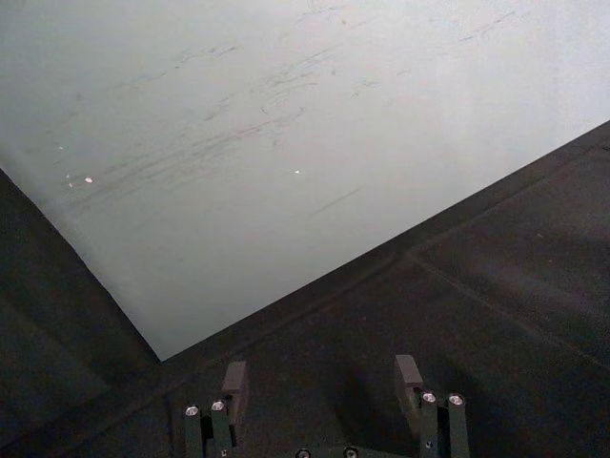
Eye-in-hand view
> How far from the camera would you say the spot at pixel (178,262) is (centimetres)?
Approx. 69.8 cm
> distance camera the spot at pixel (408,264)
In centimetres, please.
Approx. 40.1 cm
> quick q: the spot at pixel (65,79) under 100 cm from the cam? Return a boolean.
True
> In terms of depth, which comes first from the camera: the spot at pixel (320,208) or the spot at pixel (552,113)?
The spot at pixel (320,208)
